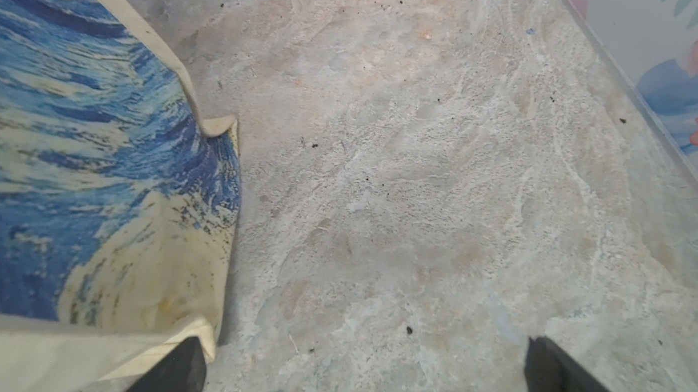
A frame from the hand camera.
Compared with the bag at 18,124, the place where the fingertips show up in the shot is lower.
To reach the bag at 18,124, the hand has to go left.
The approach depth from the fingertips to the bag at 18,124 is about 0.048 m.
